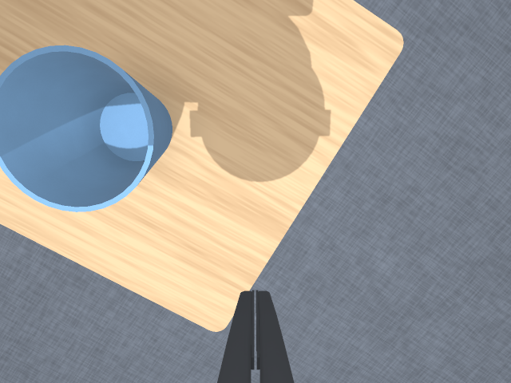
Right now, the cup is 197mm from the gripper tips.
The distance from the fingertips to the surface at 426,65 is 253mm.
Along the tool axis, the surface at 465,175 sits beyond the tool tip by 173mm.
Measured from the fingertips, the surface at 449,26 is 278mm away.
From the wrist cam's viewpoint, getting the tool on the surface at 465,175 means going up.
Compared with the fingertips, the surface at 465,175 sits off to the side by 189mm right.
